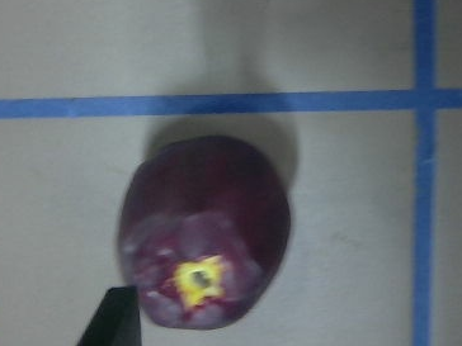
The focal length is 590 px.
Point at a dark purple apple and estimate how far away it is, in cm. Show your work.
Pixel: (203, 236)
Endpoints: (204, 137), (204, 328)
Apparent size = 328 - 137 = 191 px
True size: about 7.9 cm
Depth = focal length * true size / apparent size = 590 * 7.9 / 191 = 24.4 cm
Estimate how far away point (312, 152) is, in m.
0.283
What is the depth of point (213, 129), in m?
0.282
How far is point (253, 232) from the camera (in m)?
0.231
